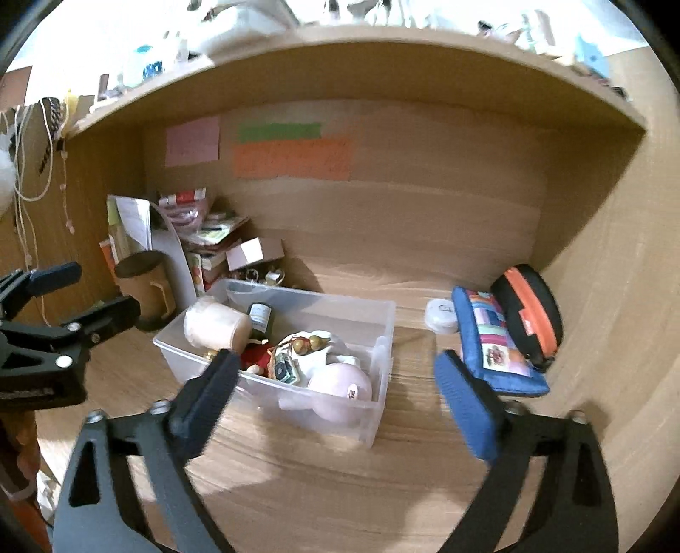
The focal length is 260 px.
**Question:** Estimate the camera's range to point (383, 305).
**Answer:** around 32.7 centimeters

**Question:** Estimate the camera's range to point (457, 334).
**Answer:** around 38.5 centimeters

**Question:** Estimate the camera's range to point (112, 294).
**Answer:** around 40.1 centimeters

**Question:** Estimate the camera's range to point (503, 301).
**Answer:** around 30.0 centimeters

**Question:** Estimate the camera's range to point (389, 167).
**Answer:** around 35.1 centimeters

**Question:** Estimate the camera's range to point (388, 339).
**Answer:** around 26.5 centimeters

